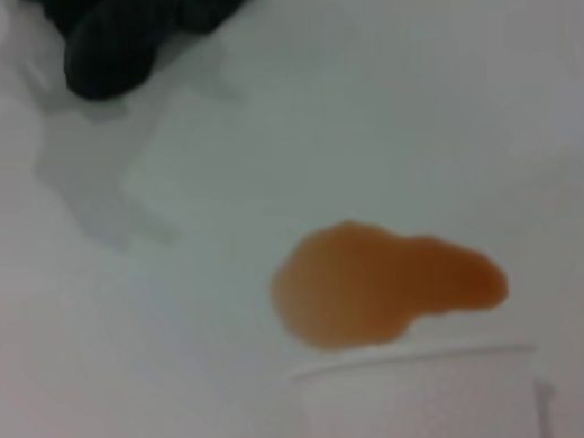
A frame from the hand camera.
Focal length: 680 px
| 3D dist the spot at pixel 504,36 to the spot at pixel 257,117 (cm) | 11 |
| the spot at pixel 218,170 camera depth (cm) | 28 |
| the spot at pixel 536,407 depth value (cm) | 23 |
